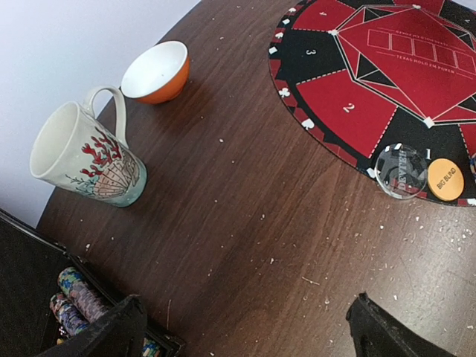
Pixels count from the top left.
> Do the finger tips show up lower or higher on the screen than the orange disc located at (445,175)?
lower
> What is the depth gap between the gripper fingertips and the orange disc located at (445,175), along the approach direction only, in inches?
5.5 in
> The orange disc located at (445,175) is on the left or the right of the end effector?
right
